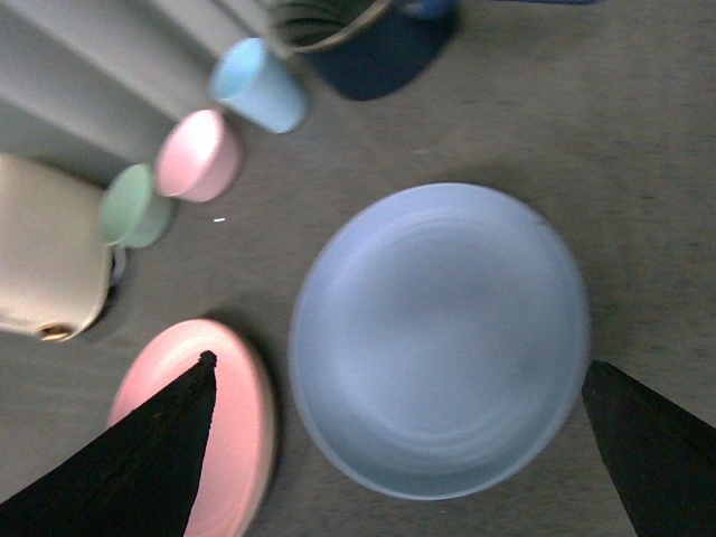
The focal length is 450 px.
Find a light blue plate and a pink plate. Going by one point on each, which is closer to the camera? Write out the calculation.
Light blue plate: at (437, 336), depth ≈ 32.7 cm
Pink plate: at (229, 413), depth ≈ 40.8 cm
Depths: 32.7 < 40.8
Closer to the camera: light blue plate
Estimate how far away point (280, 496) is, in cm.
36.0
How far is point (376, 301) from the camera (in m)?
0.364
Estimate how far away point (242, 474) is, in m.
0.377
